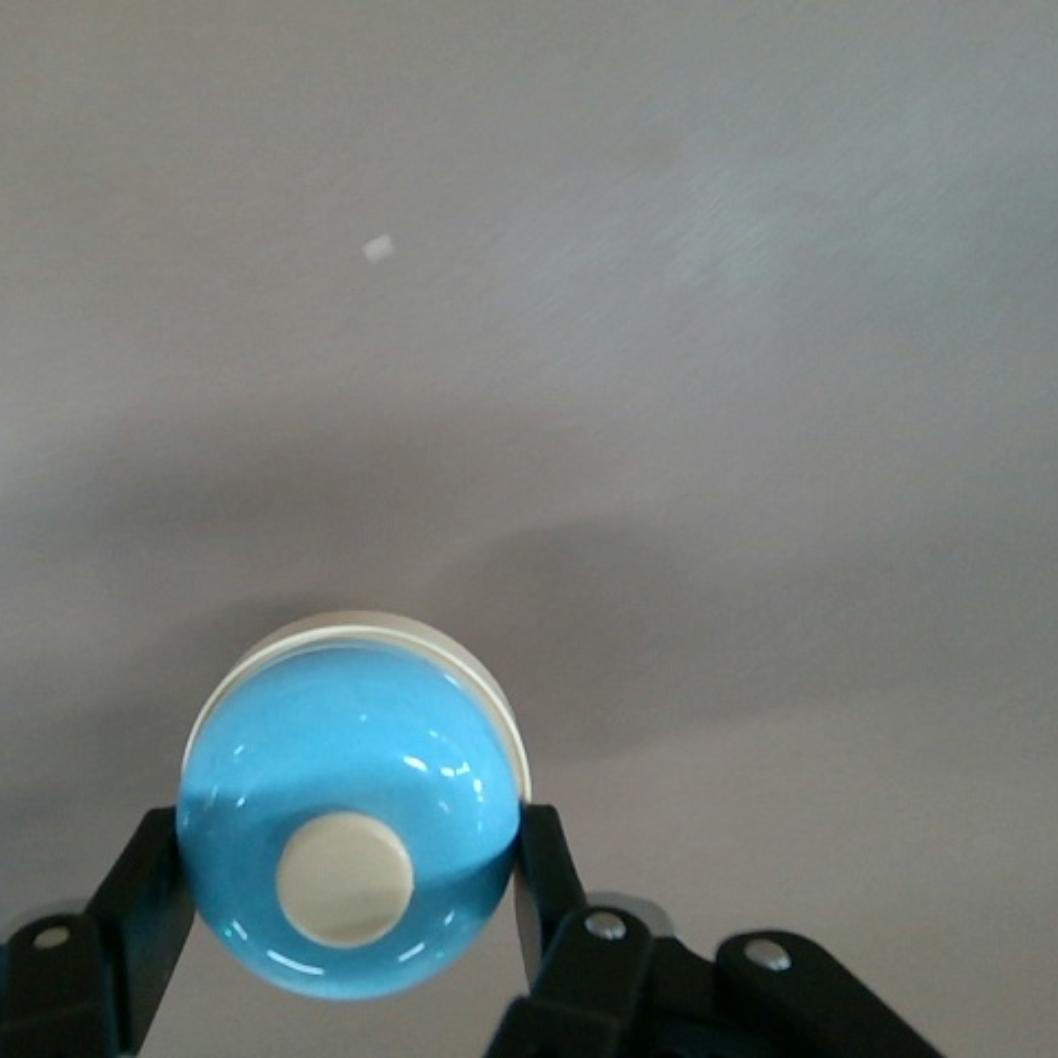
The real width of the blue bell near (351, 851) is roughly 5.4 cm.
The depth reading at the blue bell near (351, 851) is 12.3 cm.
